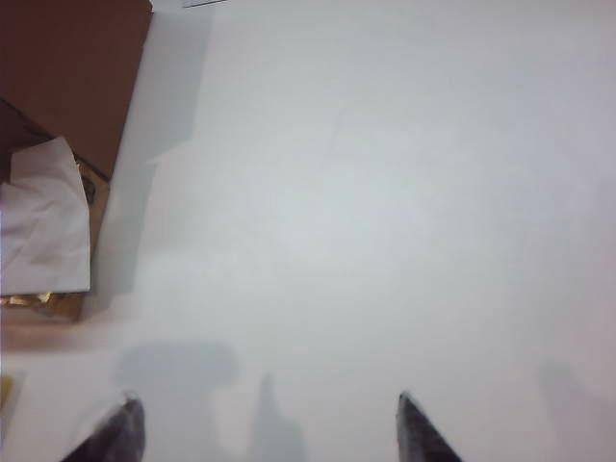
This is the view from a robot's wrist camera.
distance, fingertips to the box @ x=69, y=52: 39.8 cm
